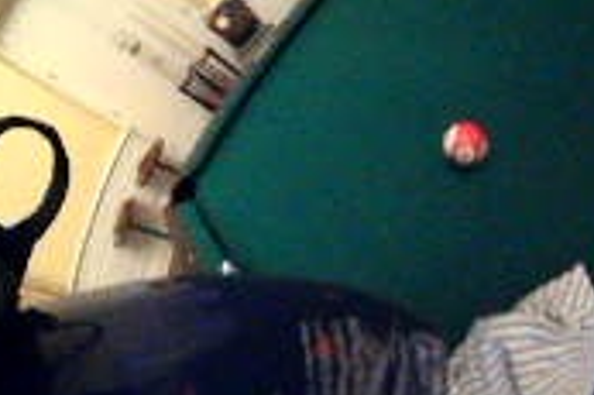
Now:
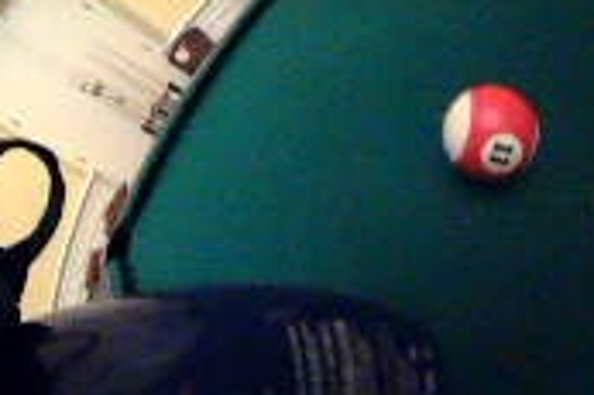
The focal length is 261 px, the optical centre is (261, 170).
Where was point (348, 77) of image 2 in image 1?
[394, 87]
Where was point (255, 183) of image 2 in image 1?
[324, 150]
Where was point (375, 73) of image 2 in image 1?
[413, 90]
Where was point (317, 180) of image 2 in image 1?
[370, 153]
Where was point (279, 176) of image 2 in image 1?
[343, 148]
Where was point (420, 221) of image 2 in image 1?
[428, 181]
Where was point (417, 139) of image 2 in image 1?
[432, 137]
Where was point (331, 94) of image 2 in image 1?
[382, 97]
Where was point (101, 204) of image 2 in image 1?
[135, 156]
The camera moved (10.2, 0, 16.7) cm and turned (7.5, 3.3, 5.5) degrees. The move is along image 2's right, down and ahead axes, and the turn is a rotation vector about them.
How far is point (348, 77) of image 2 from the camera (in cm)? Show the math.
In image 1: (394, 87)
Lens distortion: too large to triangulate
Depth ≈ 30.9 cm
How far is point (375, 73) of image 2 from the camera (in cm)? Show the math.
In image 1: (413, 90)
Lens distortion: too large to triangulate
Depth ≈ 27.5 cm
